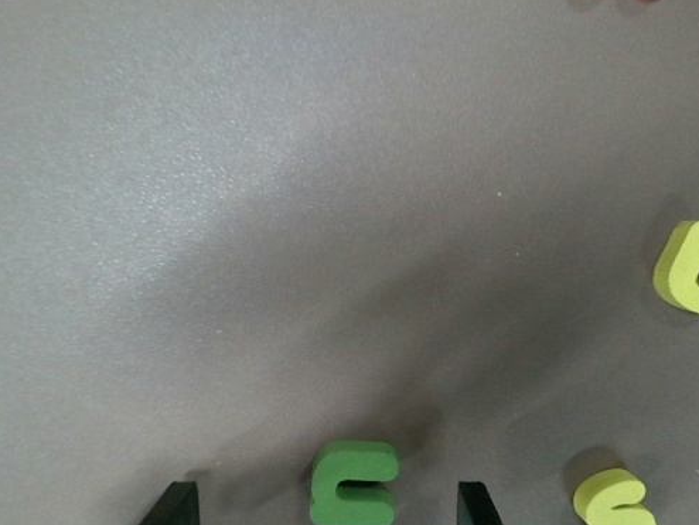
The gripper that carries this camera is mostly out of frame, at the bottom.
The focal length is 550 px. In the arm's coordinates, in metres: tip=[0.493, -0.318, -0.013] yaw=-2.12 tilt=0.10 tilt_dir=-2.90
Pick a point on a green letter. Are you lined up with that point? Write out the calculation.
Green letter: at (354, 484)
Spot straight below the gripper: (328, 502)
Offset right in the picture ≈ 0.008 m
Offset up in the picture ≈ 0.007 m
Picture right, in the arm's axes = (cos(yaw), sin(yaw)) = (cos(-2.12), sin(-2.12)) = (-0.522, -0.853)
Picture up, in the arm's axes = (-sin(yaw), cos(yaw)) = (0.853, -0.522)
Move = offset right * picture right + offset up * picture up = 0.008 * (-0.522, -0.853) + 0.007 * (0.853, -0.522) = (0.002, -0.010) m
New position = tip + move = (0.493, -0.318) + (0.002, -0.010) = (0.495, -0.328) m
Length of the move = sqrt(0.002^2 + (-0.010)^2) = 0.010 m
Lined up (within 0.02 m)? 0.010 < 0.02, so yes
